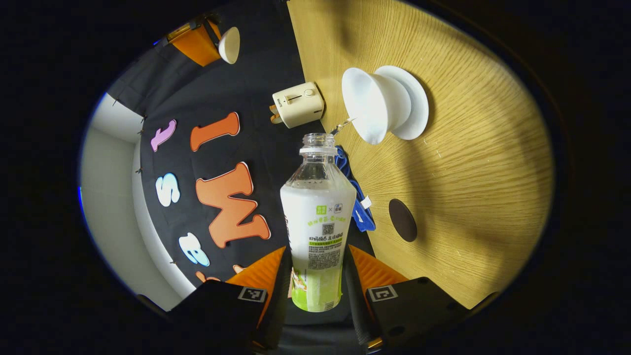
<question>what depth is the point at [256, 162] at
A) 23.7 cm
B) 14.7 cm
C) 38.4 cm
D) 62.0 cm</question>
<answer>D) 62.0 cm</answer>
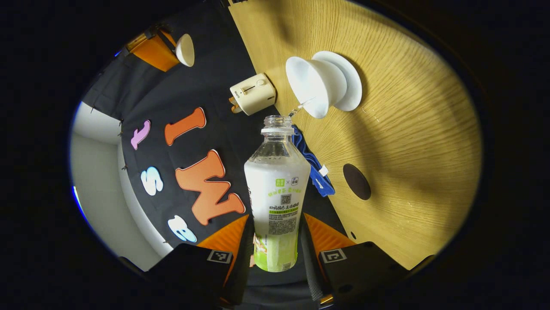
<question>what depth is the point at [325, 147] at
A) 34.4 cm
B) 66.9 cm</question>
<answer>A) 34.4 cm</answer>
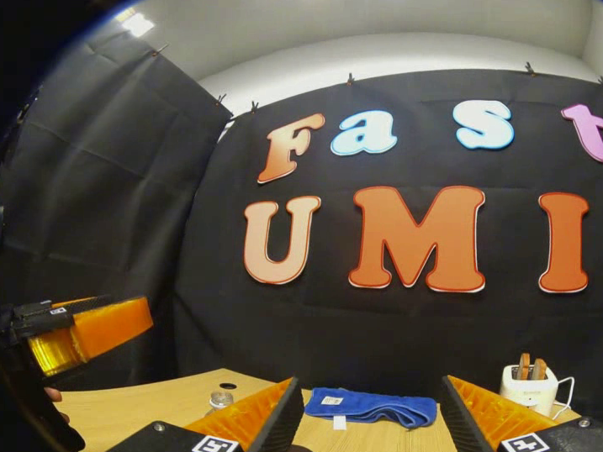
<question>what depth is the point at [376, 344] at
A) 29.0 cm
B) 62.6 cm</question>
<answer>B) 62.6 cm</answer>
